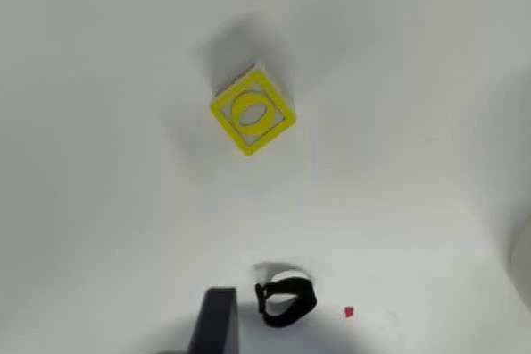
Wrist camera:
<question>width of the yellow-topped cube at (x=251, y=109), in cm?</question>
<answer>3.0 cm.</answer>
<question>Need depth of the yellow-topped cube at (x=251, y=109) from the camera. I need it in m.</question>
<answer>0.302 m.</answer>
